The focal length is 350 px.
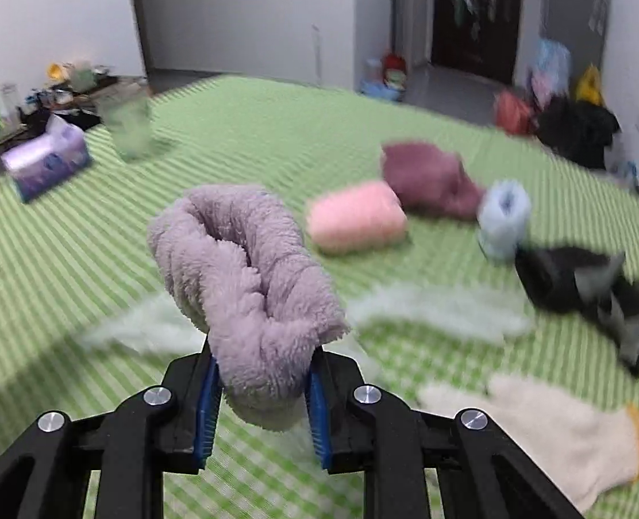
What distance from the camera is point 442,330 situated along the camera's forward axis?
0.282 metres

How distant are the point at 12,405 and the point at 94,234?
0.224m

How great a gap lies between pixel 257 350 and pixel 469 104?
11.714 ft

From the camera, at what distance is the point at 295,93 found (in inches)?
27.62

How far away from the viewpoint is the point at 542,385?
0.760 feet

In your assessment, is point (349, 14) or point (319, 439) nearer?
point (319, 439)

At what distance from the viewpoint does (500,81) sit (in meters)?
3.844

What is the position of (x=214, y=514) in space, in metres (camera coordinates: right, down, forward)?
(-0.057, 0.159, 0.170)

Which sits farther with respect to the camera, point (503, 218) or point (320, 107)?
point (320, 107)

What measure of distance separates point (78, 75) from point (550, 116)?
284.9 centimetres

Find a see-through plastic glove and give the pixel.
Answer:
(431,311)

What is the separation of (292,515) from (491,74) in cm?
506.4

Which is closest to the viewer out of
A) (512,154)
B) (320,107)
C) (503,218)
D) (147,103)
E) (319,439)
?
(319,439)

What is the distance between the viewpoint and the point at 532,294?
0.988 feet

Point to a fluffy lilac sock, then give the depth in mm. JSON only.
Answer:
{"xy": [249, 276], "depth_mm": 107}

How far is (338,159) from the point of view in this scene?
48.1 centimetres

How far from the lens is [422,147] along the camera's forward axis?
0.436 metres

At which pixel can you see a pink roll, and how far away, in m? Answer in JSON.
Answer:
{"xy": [354, 217], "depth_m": 0.326}

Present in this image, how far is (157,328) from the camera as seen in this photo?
0.269m

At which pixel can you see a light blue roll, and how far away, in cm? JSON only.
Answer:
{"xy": [503, 217], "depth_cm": 31.7}

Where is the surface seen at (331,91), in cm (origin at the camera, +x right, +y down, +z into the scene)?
(3.5, -36.8, 71.8)
